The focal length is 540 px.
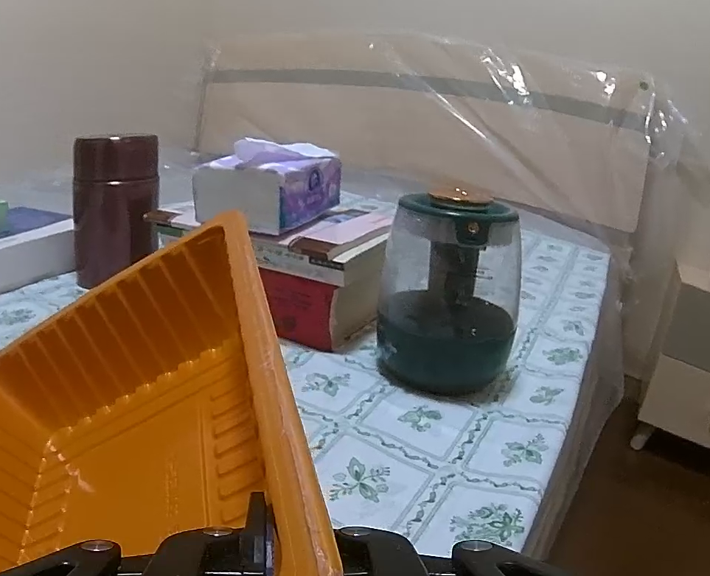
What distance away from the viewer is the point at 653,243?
1407mm

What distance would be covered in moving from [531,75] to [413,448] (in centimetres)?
139.0

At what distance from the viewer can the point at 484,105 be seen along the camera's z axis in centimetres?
152.9

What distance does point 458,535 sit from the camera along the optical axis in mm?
294

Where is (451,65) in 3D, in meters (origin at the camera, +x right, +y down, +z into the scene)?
(0.302, -0.677, 1.557)

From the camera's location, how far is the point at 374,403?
0.427m

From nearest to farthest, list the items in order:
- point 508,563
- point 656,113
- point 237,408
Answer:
1. point 508,563
2. point 237,408
3. point 656,113

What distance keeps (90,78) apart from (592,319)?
1582mm

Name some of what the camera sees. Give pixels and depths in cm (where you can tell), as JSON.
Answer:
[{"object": "dark brown flask", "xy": [116, 208], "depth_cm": 60.3}, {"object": "dark green glass jar", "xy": [450, 292]}, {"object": "bed", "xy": [402, 454], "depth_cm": 36.8}, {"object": "orange plastic tray", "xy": [108, 425], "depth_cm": 27.2}, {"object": "tissue box", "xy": [270, 185], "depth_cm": 48.1}]

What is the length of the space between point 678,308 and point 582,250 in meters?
0.333

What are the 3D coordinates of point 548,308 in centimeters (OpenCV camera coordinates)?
(25.7, 2.1, 70.2)

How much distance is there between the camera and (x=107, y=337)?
0.914ft

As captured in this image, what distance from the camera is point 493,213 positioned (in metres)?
0.426

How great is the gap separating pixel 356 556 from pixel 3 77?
164.7 cm

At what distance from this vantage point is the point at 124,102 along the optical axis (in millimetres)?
1681

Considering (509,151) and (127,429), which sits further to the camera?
(509,151)

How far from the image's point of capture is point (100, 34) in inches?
59.52

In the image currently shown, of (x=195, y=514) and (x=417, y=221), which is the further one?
(x=417, y=221)
